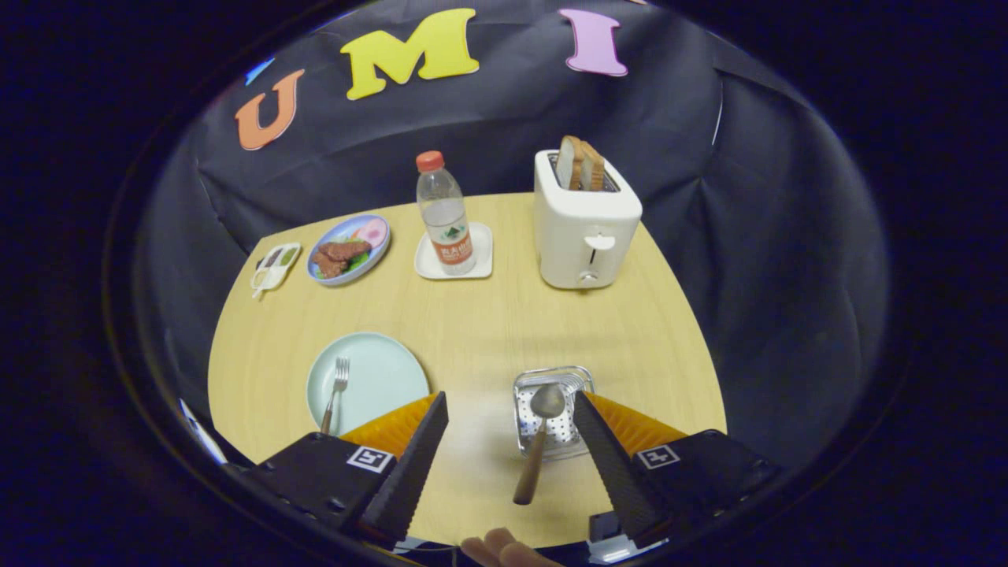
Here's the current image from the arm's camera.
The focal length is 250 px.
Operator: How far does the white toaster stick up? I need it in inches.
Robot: Its top is 6.7in up.
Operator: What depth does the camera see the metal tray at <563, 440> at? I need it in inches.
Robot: Depth: 9.9in.
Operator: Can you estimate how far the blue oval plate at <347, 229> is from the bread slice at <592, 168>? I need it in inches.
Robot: Just about 21.2in.
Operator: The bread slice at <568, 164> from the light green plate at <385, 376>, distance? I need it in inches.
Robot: Somewhere around 17.2in.
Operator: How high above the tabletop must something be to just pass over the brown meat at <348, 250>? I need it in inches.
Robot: Its top is 1.5in up.
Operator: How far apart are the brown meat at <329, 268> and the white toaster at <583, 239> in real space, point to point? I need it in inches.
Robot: Roughly 18.0in.
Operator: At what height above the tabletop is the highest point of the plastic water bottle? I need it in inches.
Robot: It reaches 8.8in.
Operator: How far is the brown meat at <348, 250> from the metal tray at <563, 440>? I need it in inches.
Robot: 20.6in
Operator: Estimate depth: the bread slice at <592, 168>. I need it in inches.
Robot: Its depth is about 12.2in.
